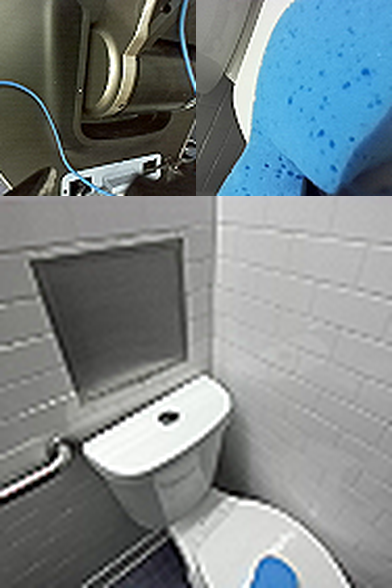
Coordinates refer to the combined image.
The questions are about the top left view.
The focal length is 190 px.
### What distance is the point at (84, 15) from the camera at? Tell me briefly.
22.6 cm from the camera.

### Guess how far the pale blue-grey connector block at (113, 171) is from the lens. Tell me briefly.
32.3 cm, roughly.

### Give the depth of the point at (151, 65) relative to the camera. Answer in a sentence.
Its depth is about 22.2 cm.

